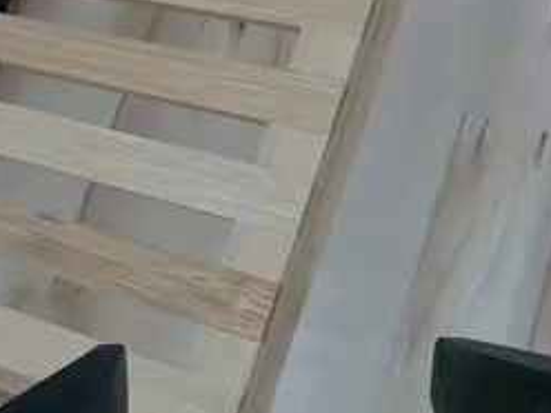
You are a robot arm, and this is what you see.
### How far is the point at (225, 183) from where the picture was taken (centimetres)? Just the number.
17.8

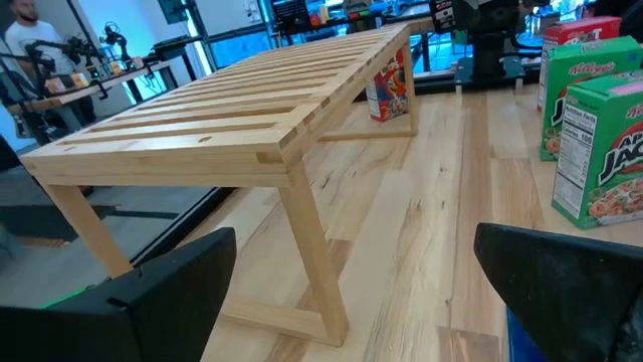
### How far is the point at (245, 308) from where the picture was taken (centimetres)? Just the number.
30.3

